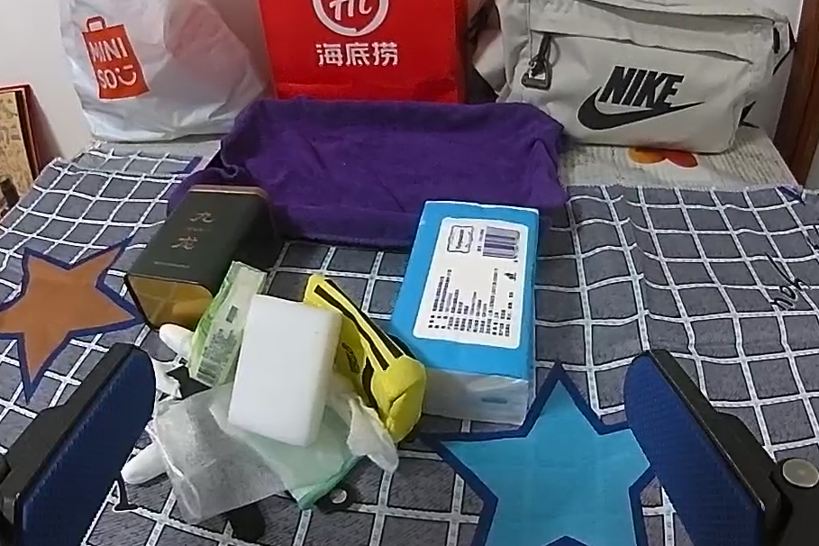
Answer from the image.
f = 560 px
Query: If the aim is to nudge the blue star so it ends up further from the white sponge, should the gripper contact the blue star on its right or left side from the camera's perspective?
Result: Left.
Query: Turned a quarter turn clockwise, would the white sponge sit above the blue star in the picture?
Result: Yes.
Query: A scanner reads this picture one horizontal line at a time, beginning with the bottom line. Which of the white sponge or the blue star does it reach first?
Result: The blue star.
